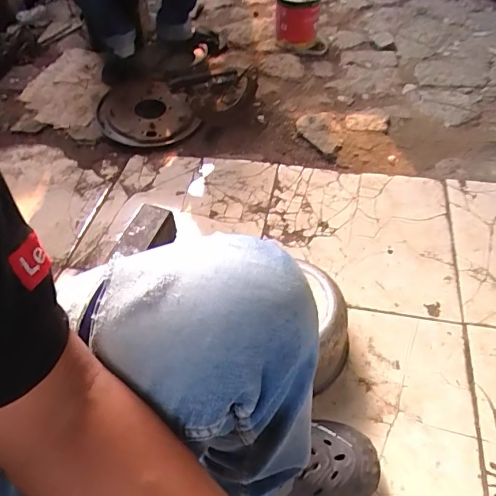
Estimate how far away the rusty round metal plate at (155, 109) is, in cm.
119.0
